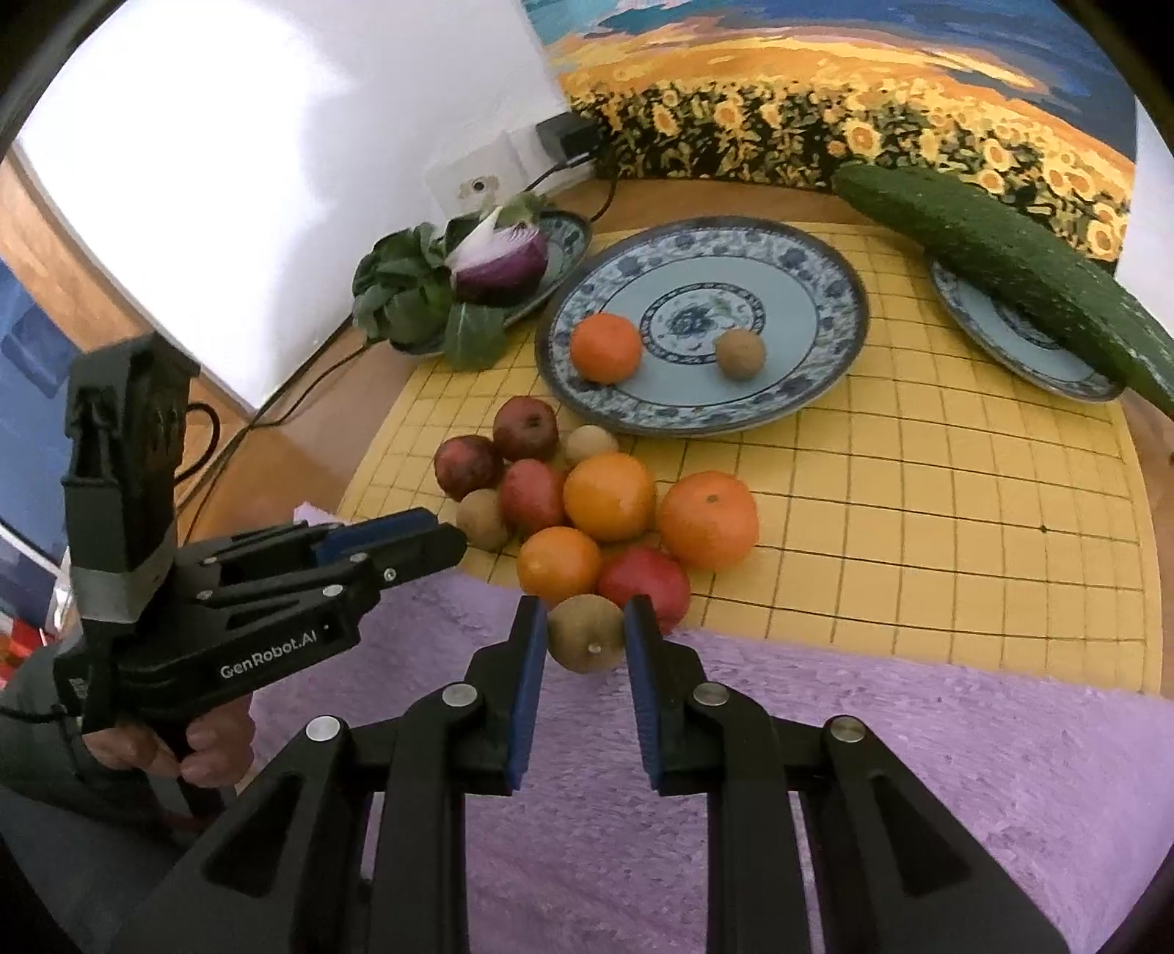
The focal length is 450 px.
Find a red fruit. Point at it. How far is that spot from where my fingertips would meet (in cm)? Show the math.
Where the fingertips would meet: at (593, 615), depth ≈ 12.9 cm
Red fruit: at (650, 571), depth ≈ 14.3 cm
Ahead = object depth − fingertip depth = 14.3 − 12.9 = 1.4 cm
Right of the fingertips ≈ 1.9 cm
Down from the fingertips ≈ -1.1 cm
Straight-line distance = √(ahead² + right² + down²) = √(1.4² + 1.9² + (-1.1)²) = 2.6 cm
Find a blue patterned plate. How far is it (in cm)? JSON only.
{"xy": [569, 233], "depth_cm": 31.5}
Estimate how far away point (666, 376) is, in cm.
21.1
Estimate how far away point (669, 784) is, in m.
0.06
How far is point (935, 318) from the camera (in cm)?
17.5
